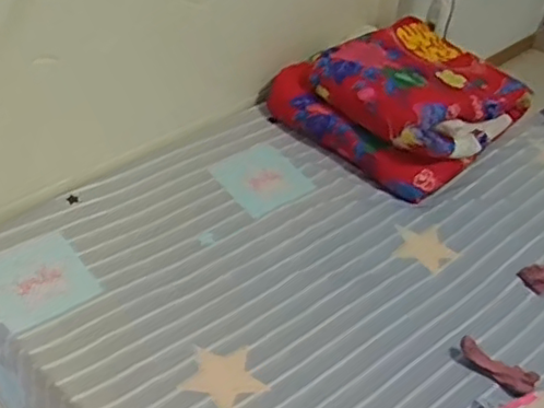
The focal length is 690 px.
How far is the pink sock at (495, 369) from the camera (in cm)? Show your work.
Edge pixels: (459, 348), (534, 390)
Actual size ≈ 16.7 cm
Apparent size = √((534 - 459)² + (390 - 348)²) = 86 px
Distance = focal length × actual size / apparent size = 690 × 16.7 / 86 = 134.0 cm
